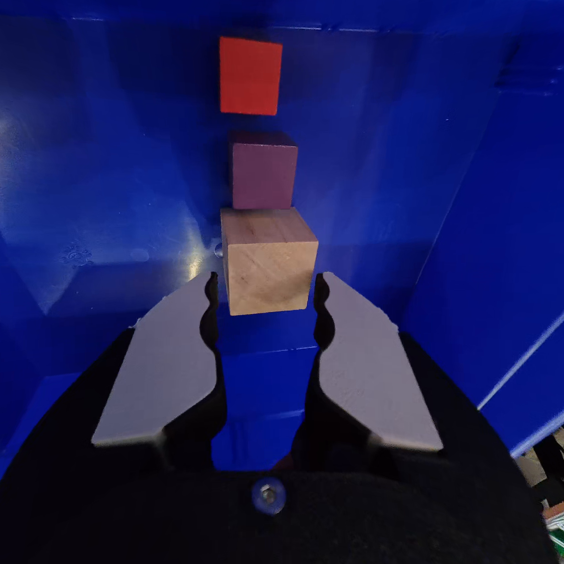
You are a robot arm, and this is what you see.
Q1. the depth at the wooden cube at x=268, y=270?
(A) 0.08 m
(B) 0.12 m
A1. B

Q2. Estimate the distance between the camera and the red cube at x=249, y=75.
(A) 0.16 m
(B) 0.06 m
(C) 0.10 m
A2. C

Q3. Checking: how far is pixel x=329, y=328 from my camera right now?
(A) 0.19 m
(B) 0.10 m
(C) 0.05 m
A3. B

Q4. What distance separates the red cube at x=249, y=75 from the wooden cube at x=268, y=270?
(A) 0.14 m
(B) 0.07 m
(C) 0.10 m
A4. B

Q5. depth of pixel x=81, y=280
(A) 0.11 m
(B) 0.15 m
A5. B

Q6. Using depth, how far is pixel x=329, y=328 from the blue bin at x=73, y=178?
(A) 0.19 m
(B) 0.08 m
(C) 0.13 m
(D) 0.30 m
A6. C

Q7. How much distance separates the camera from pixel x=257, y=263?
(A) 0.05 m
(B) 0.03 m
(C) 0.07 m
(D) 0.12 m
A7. D

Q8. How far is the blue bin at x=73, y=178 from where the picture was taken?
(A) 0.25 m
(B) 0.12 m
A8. B

